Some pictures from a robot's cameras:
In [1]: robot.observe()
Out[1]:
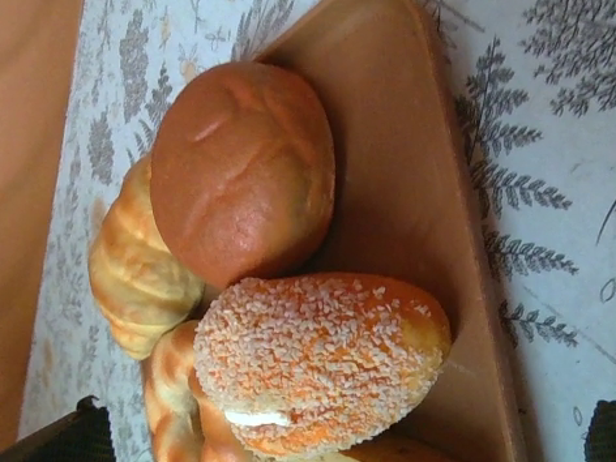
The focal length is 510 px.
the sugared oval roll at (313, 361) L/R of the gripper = Left.
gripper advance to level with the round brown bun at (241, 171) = 9.5 cm.
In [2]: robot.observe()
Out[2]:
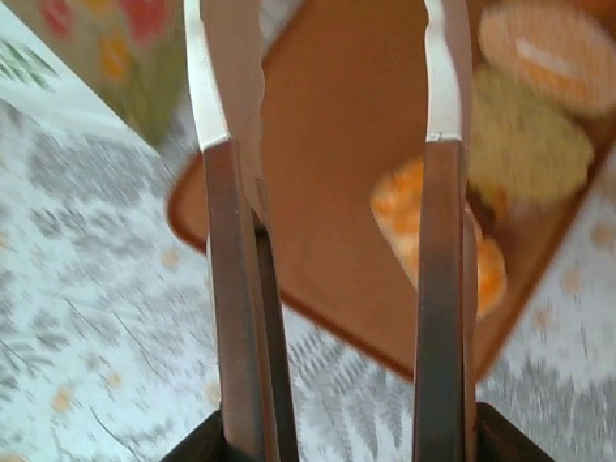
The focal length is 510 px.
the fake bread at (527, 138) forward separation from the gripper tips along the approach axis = 28.9 cm.
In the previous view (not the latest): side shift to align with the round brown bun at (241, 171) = Left by 3.6 cm.
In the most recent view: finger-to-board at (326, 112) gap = 33.6 cm.
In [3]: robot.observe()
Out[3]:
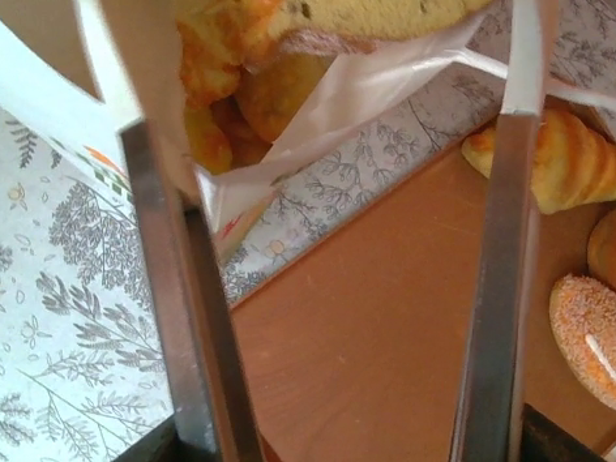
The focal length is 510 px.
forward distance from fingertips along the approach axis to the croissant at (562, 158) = 29.3 cm.
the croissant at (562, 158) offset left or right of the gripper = Right by 15.8 cm.
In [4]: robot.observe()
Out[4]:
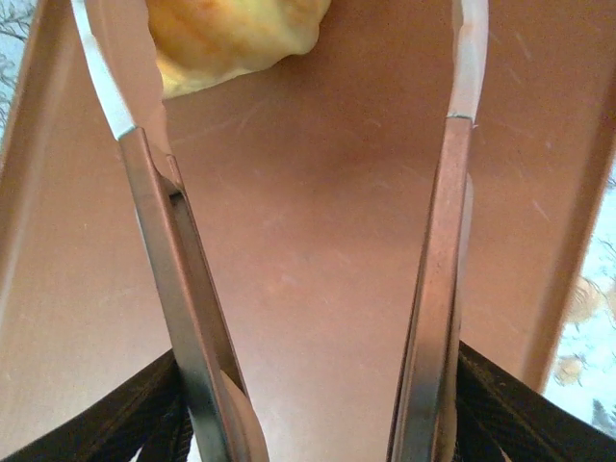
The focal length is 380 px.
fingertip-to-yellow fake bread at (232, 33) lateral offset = Left by 3.1 cm.
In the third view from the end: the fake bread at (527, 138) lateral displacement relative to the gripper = Right by 12.9 cm.
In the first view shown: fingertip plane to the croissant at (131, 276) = 15.5 cm.
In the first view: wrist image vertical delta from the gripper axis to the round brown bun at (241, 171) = Up by 2.1 cm.
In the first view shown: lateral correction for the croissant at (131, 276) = Left.
